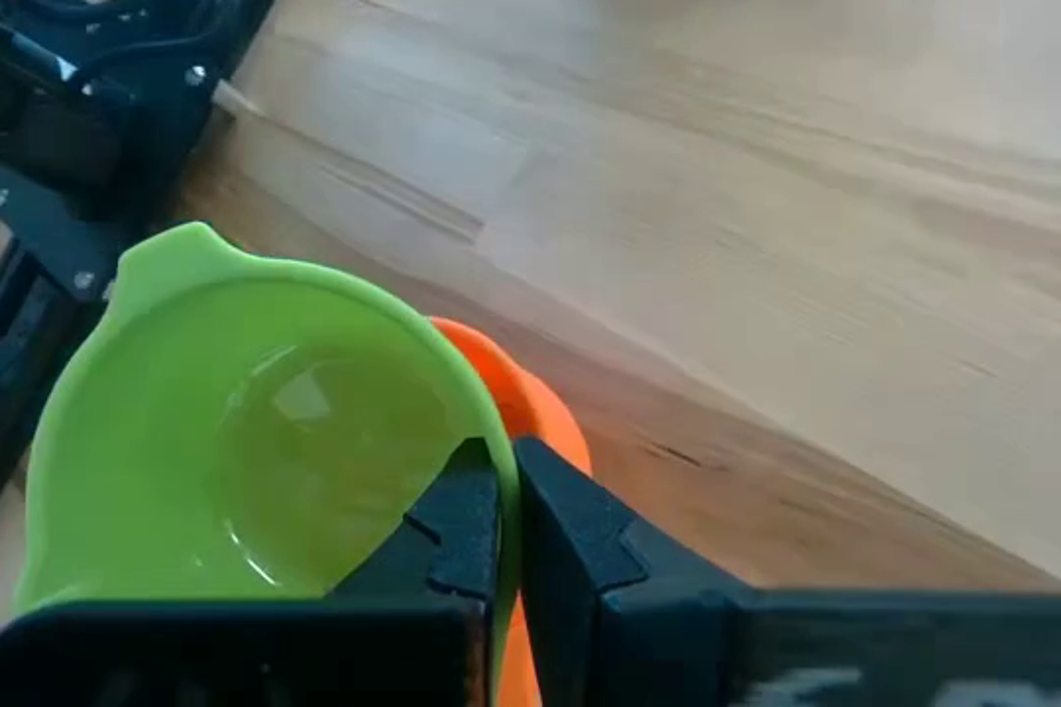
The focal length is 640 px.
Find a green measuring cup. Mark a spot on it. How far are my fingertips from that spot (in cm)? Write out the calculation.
Where the fingertips would meet: pixel (506, 463), depth ≈ 10.9 cm
Green measuring cup: pixel (268, 403), depth ≈ 12.5 cm
Ahead = object depth − fingertip depth = 12.5 − 10.9 = 1.6 cm
Right of the fingertips ≈ -4.5 cm
Down from the fingertips ≈ -0.9 cm
Straight-line distance = √(ahead² + right² + down²) = √(1.6² + (-4.5)² + (-0.9)²) = 4.9 cm
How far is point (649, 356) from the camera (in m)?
0.189
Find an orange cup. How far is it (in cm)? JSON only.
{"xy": [535, 411], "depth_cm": 15.1}
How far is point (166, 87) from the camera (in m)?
0.289
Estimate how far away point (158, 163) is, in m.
0.290
